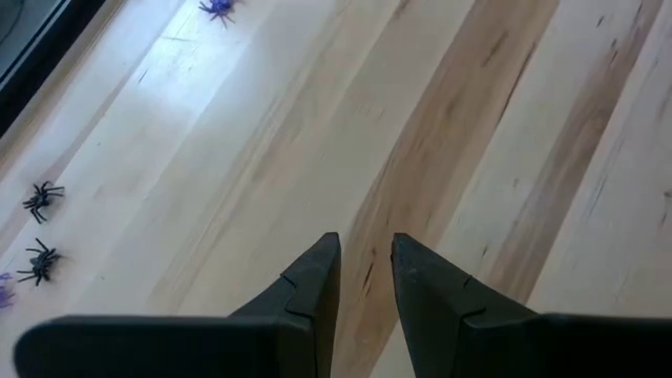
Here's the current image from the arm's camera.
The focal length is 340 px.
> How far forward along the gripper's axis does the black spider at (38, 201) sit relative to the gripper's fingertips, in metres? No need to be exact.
0.14 metres.
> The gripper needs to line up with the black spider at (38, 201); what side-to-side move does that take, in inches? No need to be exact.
9 inches to the left or so.
